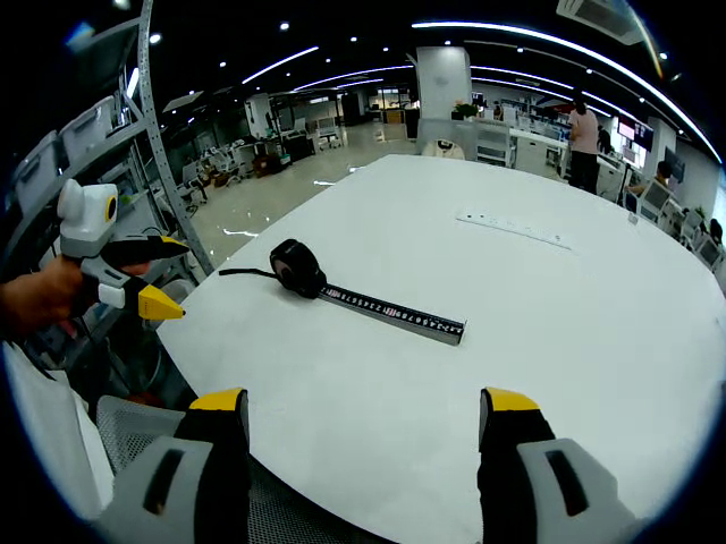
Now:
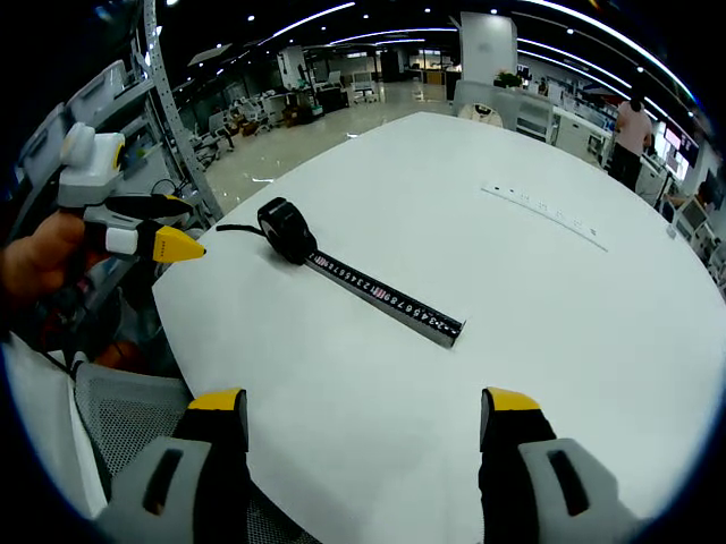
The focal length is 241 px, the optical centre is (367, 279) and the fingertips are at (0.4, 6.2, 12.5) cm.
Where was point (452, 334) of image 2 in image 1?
[457, 333]
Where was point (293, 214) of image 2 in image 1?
[305, 253]
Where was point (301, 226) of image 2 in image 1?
[313, 264]
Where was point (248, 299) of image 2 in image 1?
[267, 332]
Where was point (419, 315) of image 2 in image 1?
[427, 324]
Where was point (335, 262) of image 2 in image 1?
[347, 292]
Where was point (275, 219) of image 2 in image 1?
[290, 257]
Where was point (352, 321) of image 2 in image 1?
[363, 339]
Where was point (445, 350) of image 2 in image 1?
[452, 348]
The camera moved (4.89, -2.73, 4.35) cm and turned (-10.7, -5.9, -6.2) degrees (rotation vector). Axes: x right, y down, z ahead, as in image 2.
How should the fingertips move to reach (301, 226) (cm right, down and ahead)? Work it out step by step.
Same point in image 1: (313, 264)
Lens distortion: small
Without the rotation = (313, 264) rotated by (10.7, 5.9, 6.2) degrees = (342, 214)
Disparity in x = 342 - 301 = 41 px
Pixels from centre = 342 - 367 = -25 px
Depth = (focal length * move right - pixels from centre * move ahead) / disparity = (241 * 4.89 - (-25) * 4.35) / 41 = (1178.49 - (-108.75)) / 41 = 1287.24 / 41 = 31.4 cm
Right of the camera ≈ -9.1 cm
Down from the camera ≈ -7.4 cm
From the fingertips = (right, down, depth) - fingertips = (-9.1, -7.4, 31.4) - (0.4, 6.2, 12.5) = (-9.5, -13.6, 18.9) cm
Between the fingers? no
